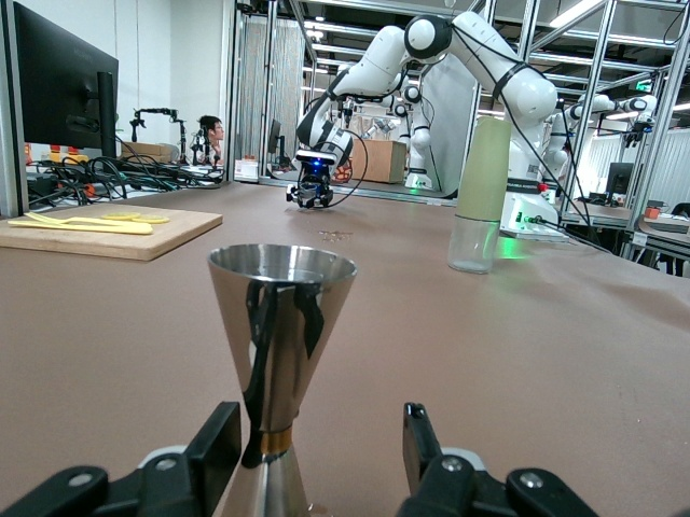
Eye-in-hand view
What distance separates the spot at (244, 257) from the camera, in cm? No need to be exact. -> 14 centimeters
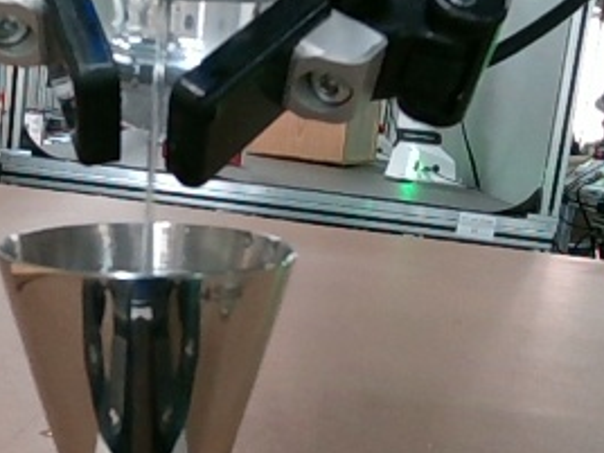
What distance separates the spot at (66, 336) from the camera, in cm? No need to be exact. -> 11 centimeters
